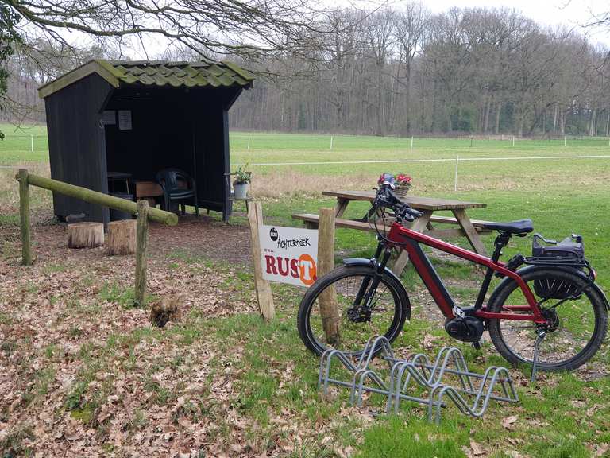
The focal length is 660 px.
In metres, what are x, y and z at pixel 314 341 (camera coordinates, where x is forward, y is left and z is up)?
(4.87, -0.07, -0.83)

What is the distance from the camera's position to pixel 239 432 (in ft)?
13.2

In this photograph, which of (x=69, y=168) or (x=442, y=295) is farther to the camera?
(x=69, y=168)

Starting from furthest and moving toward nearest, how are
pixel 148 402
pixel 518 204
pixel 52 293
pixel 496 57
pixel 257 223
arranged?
pixel 496 57
pixel 518 204
pixel 52 293
pixel 257 223
pixel 148 402

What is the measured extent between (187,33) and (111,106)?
7.47ft

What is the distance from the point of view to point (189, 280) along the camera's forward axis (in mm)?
7504

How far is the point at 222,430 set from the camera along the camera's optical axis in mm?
4066

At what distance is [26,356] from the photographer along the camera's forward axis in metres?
5.25

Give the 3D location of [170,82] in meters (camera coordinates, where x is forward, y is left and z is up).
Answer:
(10.19, 2.08, 2.27)

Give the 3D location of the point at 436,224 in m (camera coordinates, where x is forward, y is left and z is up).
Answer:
(11.40, -2.28, 0.08)

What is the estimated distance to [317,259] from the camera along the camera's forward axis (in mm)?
5023

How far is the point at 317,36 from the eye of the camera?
11.1 m

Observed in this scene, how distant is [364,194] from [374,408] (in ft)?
15.8

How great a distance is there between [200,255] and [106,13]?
494 cm

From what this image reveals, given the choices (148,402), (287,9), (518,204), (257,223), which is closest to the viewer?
(148,402)

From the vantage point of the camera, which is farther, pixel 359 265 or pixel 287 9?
pixel 287 9

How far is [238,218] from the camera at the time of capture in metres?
12.7

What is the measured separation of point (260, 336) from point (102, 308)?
1.83 meters

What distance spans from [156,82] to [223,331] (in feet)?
18.7

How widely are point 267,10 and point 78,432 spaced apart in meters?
8.27

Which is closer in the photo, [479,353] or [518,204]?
[479,353]

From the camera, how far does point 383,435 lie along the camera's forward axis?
3.77m

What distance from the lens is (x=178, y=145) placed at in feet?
43.1
